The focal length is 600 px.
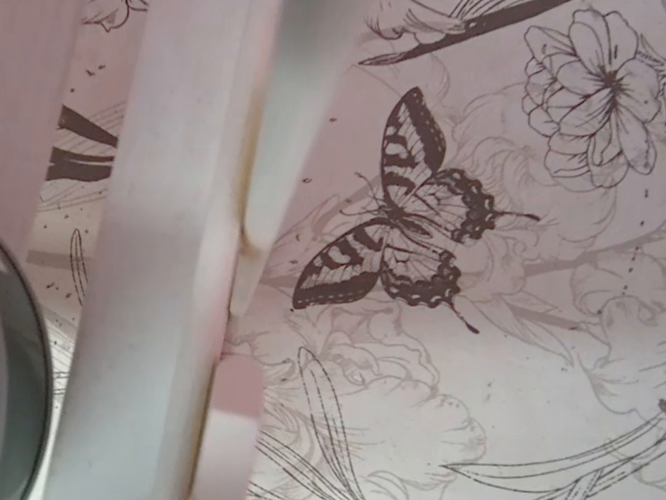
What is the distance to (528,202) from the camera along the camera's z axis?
0.26m

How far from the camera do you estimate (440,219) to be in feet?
0.83

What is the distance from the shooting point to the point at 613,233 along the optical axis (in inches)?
10.29

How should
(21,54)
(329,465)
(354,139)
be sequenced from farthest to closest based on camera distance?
(354,139), (329,465), (21,54)

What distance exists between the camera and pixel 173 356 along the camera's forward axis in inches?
3.81

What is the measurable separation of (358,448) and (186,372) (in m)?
0.15

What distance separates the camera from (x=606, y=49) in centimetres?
27.4

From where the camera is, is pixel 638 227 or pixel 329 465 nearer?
pixel 329 465

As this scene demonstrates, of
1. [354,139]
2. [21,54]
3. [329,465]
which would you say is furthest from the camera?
[354,139]

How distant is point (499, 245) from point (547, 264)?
18mm

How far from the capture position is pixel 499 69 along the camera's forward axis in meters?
0.27

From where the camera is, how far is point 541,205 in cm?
25.9

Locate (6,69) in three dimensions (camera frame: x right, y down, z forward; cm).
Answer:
(-6.1, -3.3, 10.5)

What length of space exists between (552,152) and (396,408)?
0.11 metres

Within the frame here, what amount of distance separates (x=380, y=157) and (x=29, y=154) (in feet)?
0.55

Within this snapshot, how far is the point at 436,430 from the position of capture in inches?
9.36

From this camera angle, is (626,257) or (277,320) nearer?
(277,320)

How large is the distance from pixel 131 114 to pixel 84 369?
0.04 meters

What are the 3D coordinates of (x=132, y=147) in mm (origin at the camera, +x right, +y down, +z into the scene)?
(-35, -17, 102)

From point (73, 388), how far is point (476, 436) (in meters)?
0.18

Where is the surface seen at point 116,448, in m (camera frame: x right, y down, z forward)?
(-0.035, 0.030, 0.092)

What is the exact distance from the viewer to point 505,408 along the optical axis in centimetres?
24.3
